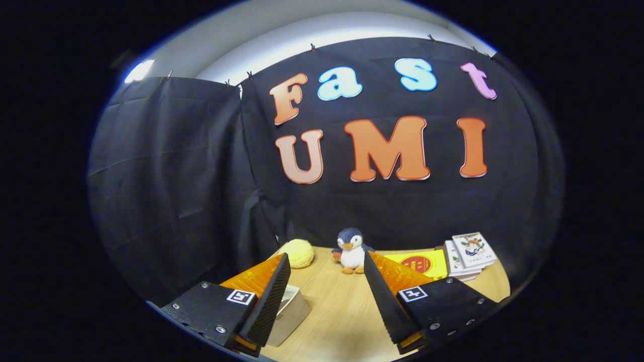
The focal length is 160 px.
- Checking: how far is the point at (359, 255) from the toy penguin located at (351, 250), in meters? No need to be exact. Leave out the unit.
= 0.04
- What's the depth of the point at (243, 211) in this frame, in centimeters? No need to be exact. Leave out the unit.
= 95
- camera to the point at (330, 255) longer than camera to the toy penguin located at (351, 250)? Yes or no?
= yes
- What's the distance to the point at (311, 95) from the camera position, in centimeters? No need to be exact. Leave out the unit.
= 76
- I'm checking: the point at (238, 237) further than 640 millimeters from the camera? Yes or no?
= yes
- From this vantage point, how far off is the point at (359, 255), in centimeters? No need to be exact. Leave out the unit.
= 58
